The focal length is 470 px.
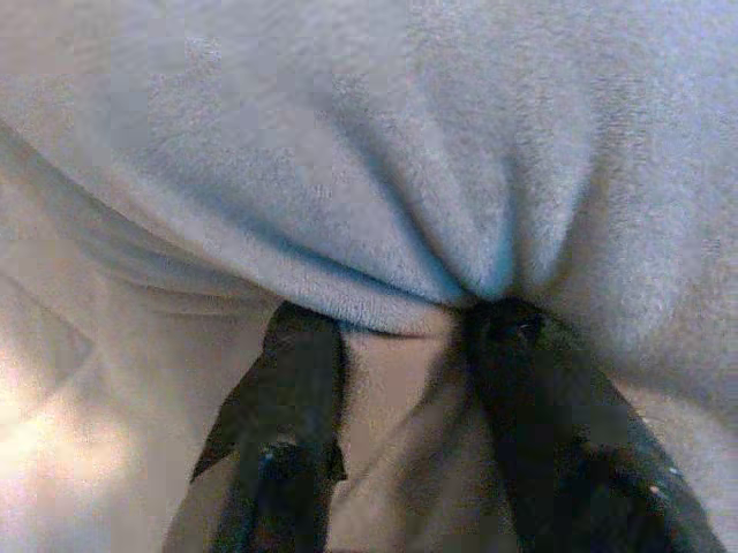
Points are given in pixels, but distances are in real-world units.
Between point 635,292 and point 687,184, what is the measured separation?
0.017 m

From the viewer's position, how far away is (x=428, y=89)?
2.40 inches

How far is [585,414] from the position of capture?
0.062 meters

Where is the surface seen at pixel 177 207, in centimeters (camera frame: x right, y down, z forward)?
(-2.9, -1.0, 7.0)

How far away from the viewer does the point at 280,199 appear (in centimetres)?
6.8

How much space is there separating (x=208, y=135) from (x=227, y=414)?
1.52 inches

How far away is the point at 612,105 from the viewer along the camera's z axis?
0.202ft

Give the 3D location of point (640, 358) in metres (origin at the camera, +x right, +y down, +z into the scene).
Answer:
(0.043, 0.013, 0.074)

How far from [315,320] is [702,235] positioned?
60 mm

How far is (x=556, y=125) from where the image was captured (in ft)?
0.205

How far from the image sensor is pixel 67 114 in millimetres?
68

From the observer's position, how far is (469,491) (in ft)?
0.279

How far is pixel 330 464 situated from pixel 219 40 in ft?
0.200

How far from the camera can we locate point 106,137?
6.7 cm

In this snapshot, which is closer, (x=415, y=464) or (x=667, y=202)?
(x=667, y=202)

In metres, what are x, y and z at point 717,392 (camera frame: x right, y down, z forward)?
(0.055, 0.018, 0.073)

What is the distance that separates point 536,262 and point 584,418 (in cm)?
2.5

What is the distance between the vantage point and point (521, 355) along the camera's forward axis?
71 millimetres

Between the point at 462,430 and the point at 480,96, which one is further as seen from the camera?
the point at 462,430

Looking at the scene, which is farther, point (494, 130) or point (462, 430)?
point (462, 430)
